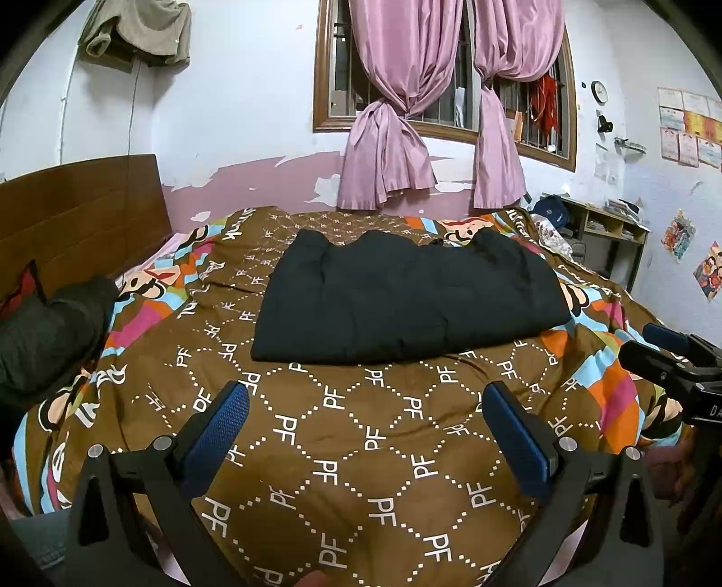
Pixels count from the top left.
nearer item, pixel (x=314, y=168) vs pixel (x=332, y=245): Pixel (x=332, y=245)
pixel (x=450, y=330) camera distance: 0.36 metres
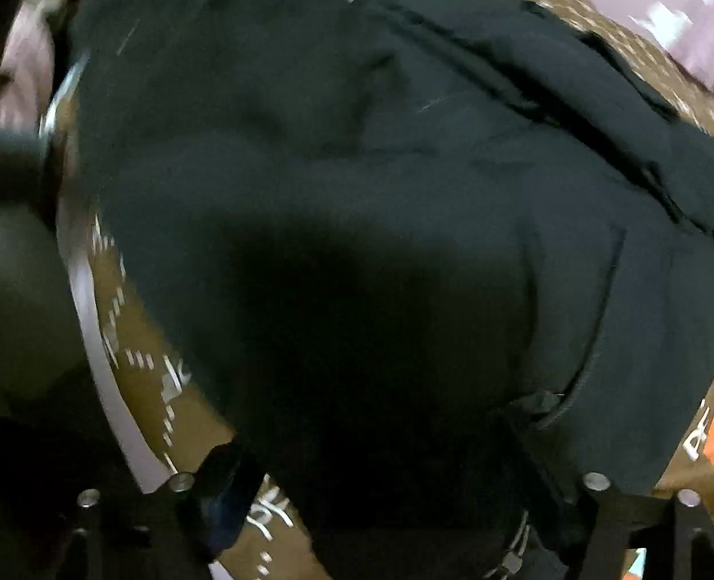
nearer item, pixel (x=467, y=115) vs pixel (x=539, y=308): Pixel (x=539, y=308)
pixel (x=263, y=127) camera distance: 0.19 metres
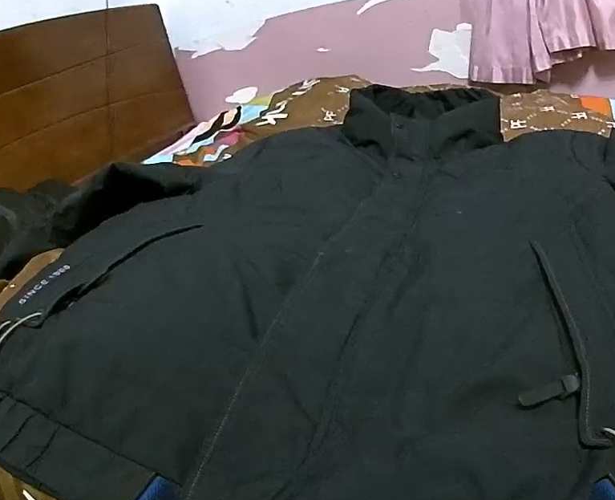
nearer item, pixel (x=454, y=100) vs pixel (x=127, y=422): Pixel (x=127, y=422)
pixel (x=14, y=465) camera distance: 0.23 metres
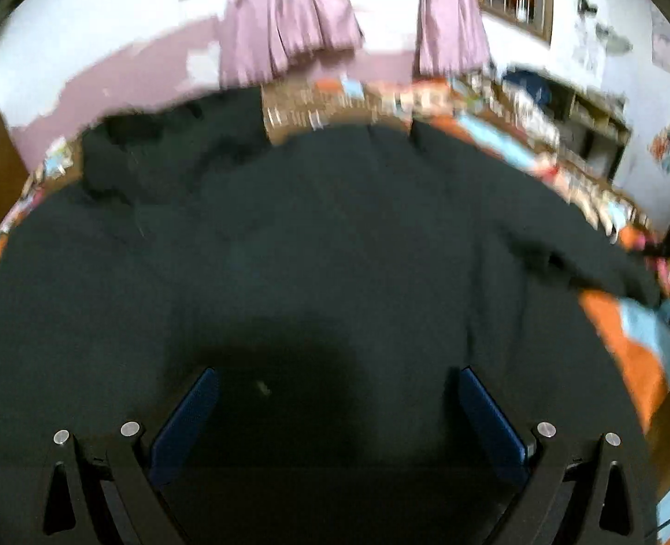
nearer item, pixel (x=363, y=409) vs pixel (x=184, y=139): Pixel (x=363, y=409)
pixel (x=304, y=136) camera distance: 0.24 metres
